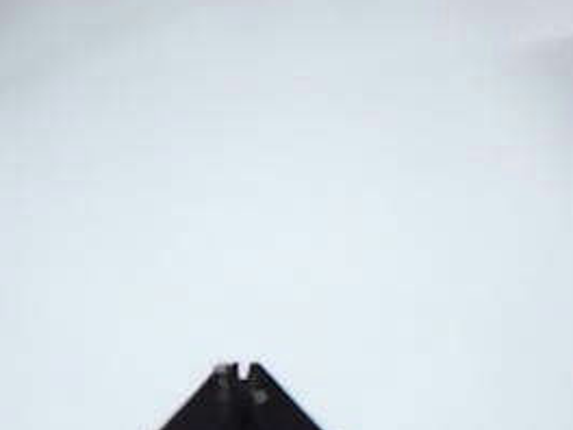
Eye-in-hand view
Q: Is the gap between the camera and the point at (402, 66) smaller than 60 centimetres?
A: Yes
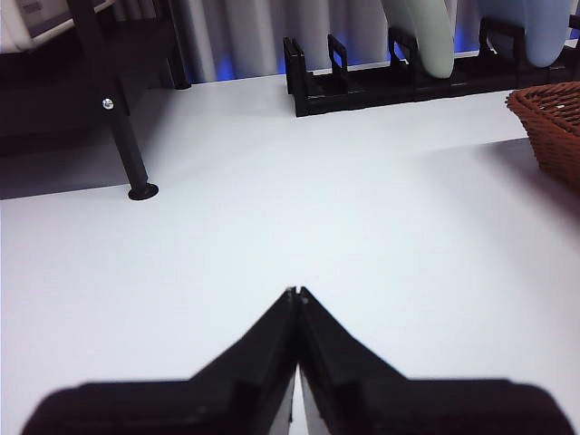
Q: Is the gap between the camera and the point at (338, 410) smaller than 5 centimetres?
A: No
